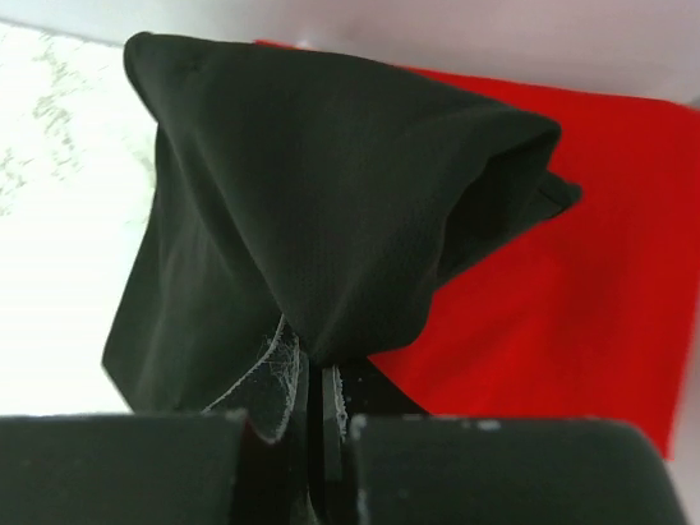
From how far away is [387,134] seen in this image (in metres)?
0.132

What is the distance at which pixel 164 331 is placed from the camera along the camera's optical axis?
0.226 metres

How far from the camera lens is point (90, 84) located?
1.130ft

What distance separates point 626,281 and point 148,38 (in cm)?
24.6

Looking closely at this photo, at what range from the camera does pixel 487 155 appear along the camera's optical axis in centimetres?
12.3

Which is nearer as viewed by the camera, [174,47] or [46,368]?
[174,47]

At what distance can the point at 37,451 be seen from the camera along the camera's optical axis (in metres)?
0.032

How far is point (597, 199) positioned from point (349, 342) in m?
0.191

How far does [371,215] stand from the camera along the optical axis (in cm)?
12.1

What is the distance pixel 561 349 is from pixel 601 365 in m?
0.019

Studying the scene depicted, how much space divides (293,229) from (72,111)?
295 mm

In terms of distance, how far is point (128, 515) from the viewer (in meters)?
0.030

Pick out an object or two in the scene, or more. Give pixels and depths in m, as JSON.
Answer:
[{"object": "flat red t-shirt", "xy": [583, 267], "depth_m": 0.252}, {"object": "black t-shirt", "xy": [327, 189], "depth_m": 0.133}]

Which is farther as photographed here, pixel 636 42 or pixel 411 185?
pixel 636 42

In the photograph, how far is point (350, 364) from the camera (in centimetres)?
10.2

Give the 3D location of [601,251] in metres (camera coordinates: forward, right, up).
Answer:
(0.248, 0.122, 0.006)

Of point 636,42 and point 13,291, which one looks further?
point 13,291

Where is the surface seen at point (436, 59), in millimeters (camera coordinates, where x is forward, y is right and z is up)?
(297, 51, 121)
